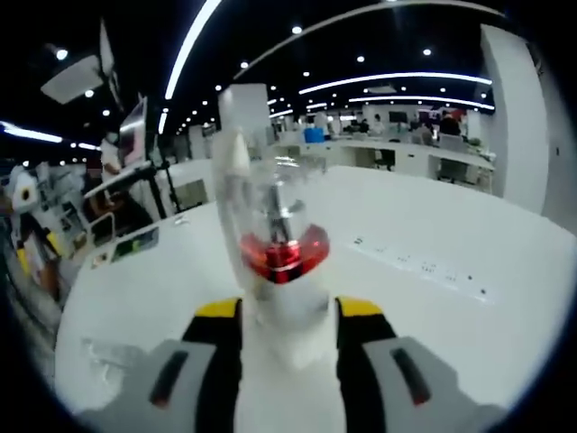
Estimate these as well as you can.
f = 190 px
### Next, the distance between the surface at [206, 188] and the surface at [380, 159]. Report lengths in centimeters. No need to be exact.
Roughly 268 centimeters.

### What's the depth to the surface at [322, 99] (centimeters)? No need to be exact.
It's 474 centimeters away.

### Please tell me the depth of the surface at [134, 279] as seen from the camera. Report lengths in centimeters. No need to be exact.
Approximately 24 centimeters.

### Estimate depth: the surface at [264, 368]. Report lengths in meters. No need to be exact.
0.13 meters or so.

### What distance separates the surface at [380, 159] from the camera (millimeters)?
Maybe 2800 millimeters.

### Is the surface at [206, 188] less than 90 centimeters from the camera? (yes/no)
no

